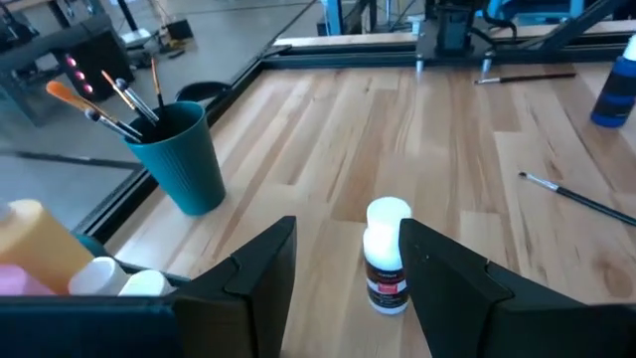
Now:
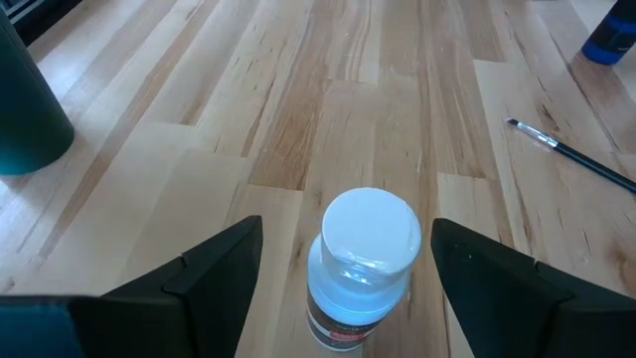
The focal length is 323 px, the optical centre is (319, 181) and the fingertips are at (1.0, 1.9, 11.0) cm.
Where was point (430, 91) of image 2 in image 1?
[458, 156]
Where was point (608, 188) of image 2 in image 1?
[601, 218]
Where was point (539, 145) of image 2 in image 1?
[545, 190]
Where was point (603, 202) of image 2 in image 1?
[596, 228]
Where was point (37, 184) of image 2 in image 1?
[208, 220]
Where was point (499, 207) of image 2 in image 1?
[507, 232]
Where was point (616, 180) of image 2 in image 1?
[608, 213]
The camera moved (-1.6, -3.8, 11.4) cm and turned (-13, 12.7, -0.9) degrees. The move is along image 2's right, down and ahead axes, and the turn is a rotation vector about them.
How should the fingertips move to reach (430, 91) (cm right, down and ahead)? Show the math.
Match in image 1: (458, 156)
Lens distortion: small
Corrected for the turn = (458, 156) rotated by (13, -12.7, 0.9) degrees = (384, 85)
Parallax in x = 384 − 430 = -46 px
Pixels from centre = 384 − 319 = 65 px
Depth = (focal length × move right − pixels from centre × move ahead) ÷ parallax = (323 × (-1.6) − 65 × 11.4) ÷ (-46) = (-516.8 − 741) ÷ (-46) = -1257.8 ÷ (-46) = 27.3 cm
Right of the camera = (x − centre x) × depth ÷ focal length = (430 − 319) × 27.3 ÷ 323 = 9.4 cm
Down from the camera = (y − centre y) × depth ÷ focal length = (91 − 181) × 27.3 ÷ 323 = -7.6 cm
From the fingertips = (right, down, depth) − fingertips = (9.4, -7.6, 27.3) − (1.0, 1.9, 11.0) = (8.4, -9.5, 16.3) cm
Between the fingers? no
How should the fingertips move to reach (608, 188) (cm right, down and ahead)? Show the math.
Match in image 1: (601, 218)
Lens distortion: small
Corrected for the turn = (601, 218) rotated by (13, -12.7, 0.9) degrees = (494, 147)
Parallax in x = 494 − 608 = -114 px
Pixels from centre = 494 − 319 = 175 px
Depth = (focal length × move right − pixels from centre × move ahead) ÷ parallax = (323 × (-1.6) − 175 × 11.4) ÷ (-114) = (-516.8 − 1995) ÷ (-114) = -2511.8 ÷ (-114) = 22.0 cm
Right of the camera ≈ 20.0 cm
Down from the camera ≈ 0.5 cm
From the fingertips = (right, down, depth) − fingertips = (20.0, 0.5, 22.0) − (1.0, 1.9, 11.0) = (19.0, -1.4, 11.0) cm
Between the fingers? no
